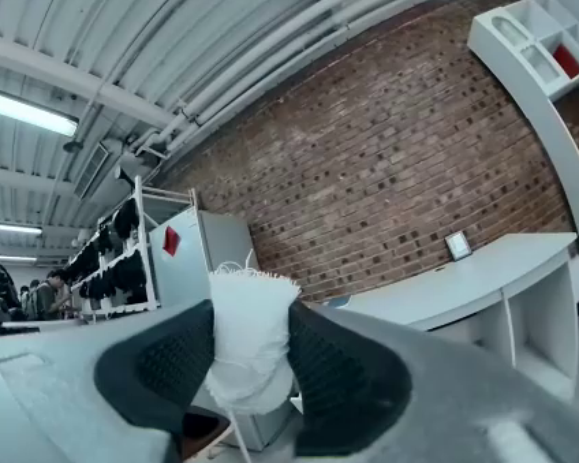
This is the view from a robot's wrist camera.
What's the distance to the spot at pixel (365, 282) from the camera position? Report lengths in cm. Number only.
131.3

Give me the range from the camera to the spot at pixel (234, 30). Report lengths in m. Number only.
1.207

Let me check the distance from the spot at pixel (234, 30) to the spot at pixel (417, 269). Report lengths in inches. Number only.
87.9

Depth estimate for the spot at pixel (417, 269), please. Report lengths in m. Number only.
1.188

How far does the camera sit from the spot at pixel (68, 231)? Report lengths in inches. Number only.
118.7

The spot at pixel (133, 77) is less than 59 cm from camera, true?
no

